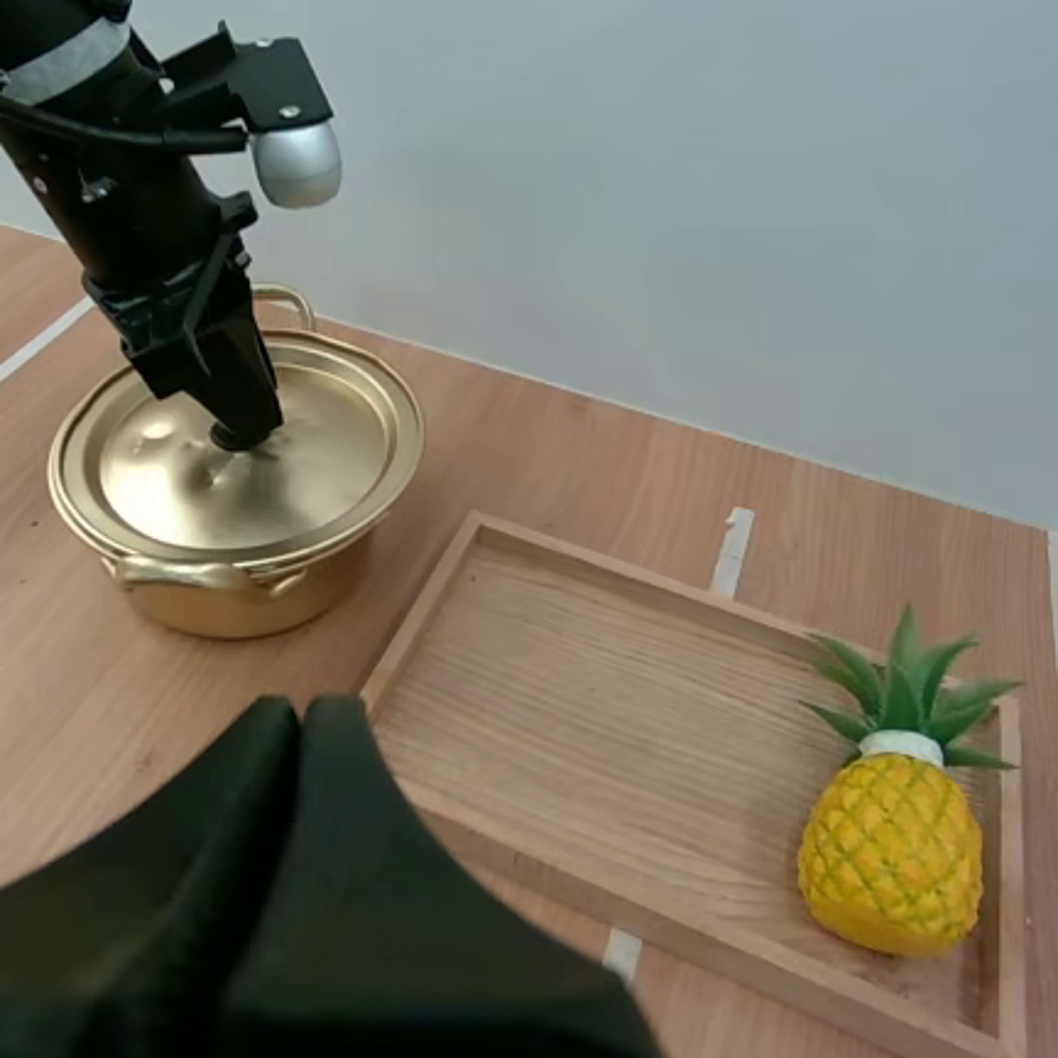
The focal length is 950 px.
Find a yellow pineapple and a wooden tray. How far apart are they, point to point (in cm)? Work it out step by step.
Yellow pineapple: pixel (892, 843), depth ≈ 32.1 cm
Wooden tray: pixel (593, 726), depth ≈ 41.6 cm
Offset in the image plane ≈ 8.6 cm
Depth offset = 41.6 − 32.1 = 9.5 cm
Straight-line distance = √(offset in the image plane² + depth offset²) = √(8.6² + 9.5²) = 12.8 cm
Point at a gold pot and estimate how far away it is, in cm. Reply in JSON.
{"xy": [236, 544], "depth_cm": 40.0}
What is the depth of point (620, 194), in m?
0.506
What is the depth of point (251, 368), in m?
0.401
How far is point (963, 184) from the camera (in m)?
0.433
